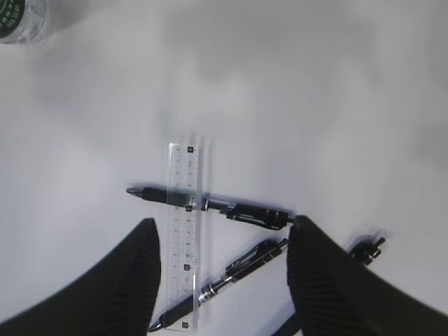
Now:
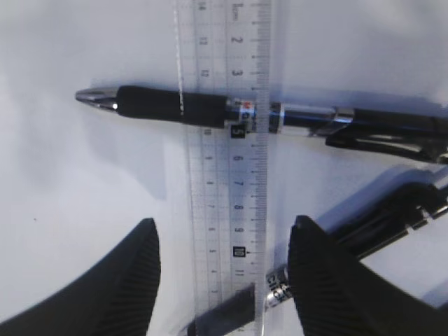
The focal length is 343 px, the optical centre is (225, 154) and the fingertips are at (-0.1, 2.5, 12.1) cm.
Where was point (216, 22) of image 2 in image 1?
[182, 166]
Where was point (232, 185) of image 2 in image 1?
[185, 233]
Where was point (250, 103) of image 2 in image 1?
[194, 197]
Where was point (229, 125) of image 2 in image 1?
[185, 206]
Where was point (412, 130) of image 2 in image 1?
[259, 213]
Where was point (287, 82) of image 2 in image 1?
[213, 191]
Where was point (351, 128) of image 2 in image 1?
[234, 210]
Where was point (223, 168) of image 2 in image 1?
[182, 224]
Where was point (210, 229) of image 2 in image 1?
[174, 254]
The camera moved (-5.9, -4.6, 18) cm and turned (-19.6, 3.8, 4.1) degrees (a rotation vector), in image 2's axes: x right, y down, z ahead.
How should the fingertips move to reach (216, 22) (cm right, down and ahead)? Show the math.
Match in image 1: (182, 166)
Lens distortion: small
Without the rotation = (182, 166) rotated by (19.6, -3.8, -4.1) degrees = (153, 49)
Parallax in x = 153 − 216 = -63 px
Pixels from centre = 153 − 225 = -72 px
Depth = (focal length × move right − pixels from centre × move ahead) ÷ parallax = (343 × (-5.9) − (-72) × 18) ÷ (-63) = (-2023.7 − (-1296)) ÷ (-63) = -727.7 ÷ (-63) = 11.6 cm
Right of the camera = (x − centre x) × depth ÷ focal length = (216 − 225) × 11.6 ÷ 343 = -0.3 cm
Down from the camera = (y − centre y) × depth ÷ focal length = (22 − 154) × 11.6 ÷ 343 = -4.5 cm
From the fingertips = (right, down, depth) − fingertips = (-0.3, -4.5, 11.6) − (-0.1, 2.5, 12.1) = (-0.2, -7.0, -0.5) cm
Between the fingers? no
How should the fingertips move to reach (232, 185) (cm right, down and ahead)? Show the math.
Match in image 1: (185, 233)
Lens distortion: small
Without the rotation = (185, 233) rotated by (19.6, -3.8, -4.1) degrees = (164, 118)
Parallax in x = 164 − 232 = -68 px
Pixels from centre = 164 − 225 = -61 px
Depth = (focal length × move right − pixels from centre × move ahead) ÷ parallax = (343 × (-5.9) − (-61) × 18) ÷ (-68) = (-2023.7 − (-1098)) ÷ (-68) = -925.7 ÷ (-68) = 13.6 cm
Right of the camera = (x − centre x) × depth ÷ focal length = (232 − 225) × 13.6 ÷ 343 = 0.3 cm
Down from the camera = (y − centre y) × depth ÷ focal length = (185 − 154) × 13.6 ÷ 343 = 1.2 cm
From the fingertips = (right, down, depth) − fingertips = (0.3, 1.2, 13.6) − (-0.1, 2.5, 12.1) = (0.4, -1.3, 1.5) cm
Between the fingers? no
